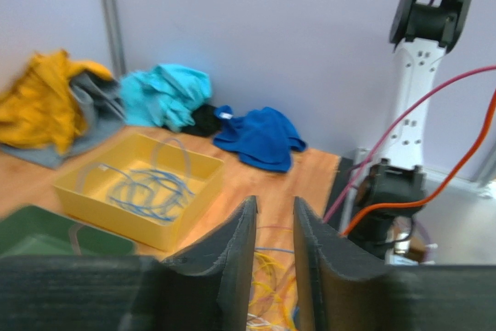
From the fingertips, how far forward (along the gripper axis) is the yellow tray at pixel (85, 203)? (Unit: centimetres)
15.5 centimetres ahead.
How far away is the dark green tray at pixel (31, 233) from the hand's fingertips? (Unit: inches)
17.5 inches, roughly.
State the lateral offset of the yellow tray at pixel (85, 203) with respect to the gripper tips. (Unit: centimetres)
That's 28.2 centimetres to the left.
